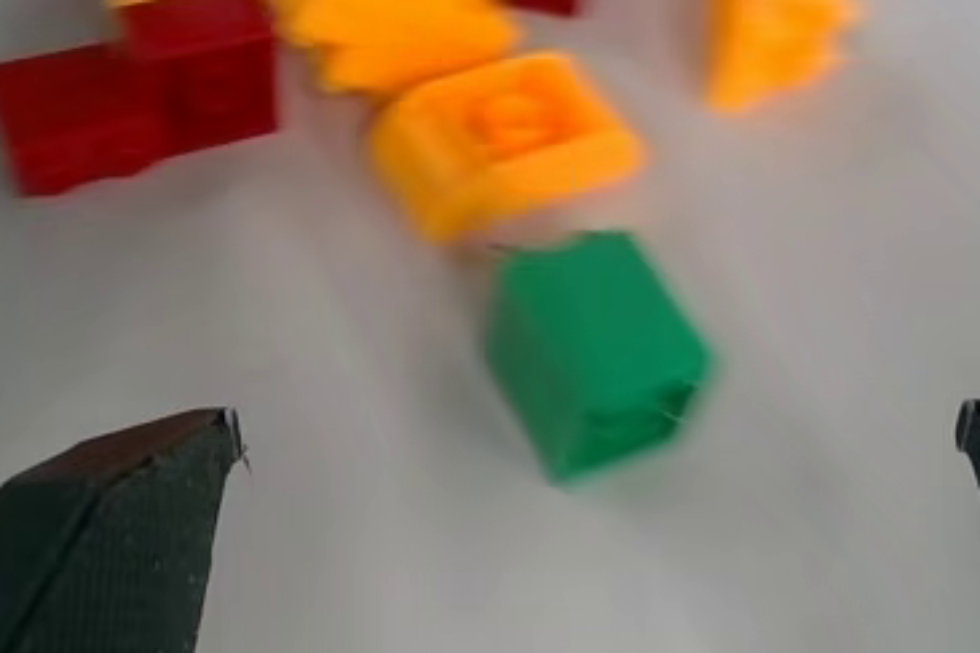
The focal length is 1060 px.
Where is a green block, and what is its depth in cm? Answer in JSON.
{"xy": [598, 359], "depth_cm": 20.0}
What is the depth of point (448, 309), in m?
0.235
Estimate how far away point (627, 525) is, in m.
0.212
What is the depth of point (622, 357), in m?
0.201
